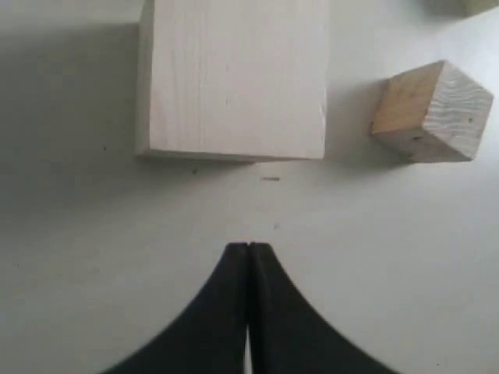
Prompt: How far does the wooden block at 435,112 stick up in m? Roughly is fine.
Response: 0.05

